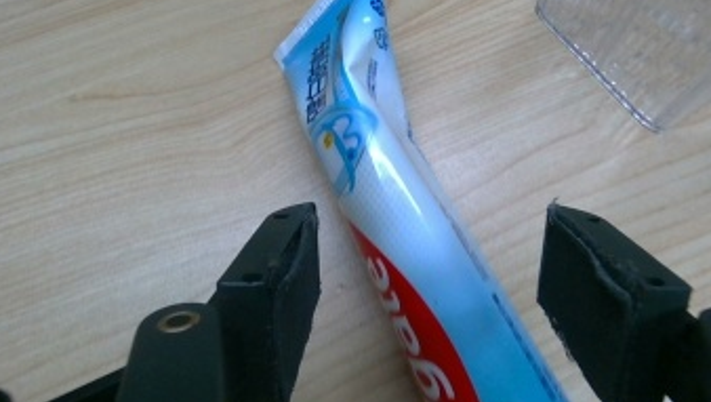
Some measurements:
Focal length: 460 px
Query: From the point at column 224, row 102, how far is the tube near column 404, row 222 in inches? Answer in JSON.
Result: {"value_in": 4.0}
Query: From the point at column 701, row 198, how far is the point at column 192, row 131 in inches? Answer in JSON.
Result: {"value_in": 7.8}
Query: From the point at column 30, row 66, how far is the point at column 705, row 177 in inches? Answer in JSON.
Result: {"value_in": 10.9}
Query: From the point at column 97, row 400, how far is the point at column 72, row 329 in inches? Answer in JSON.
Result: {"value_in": 4.3}
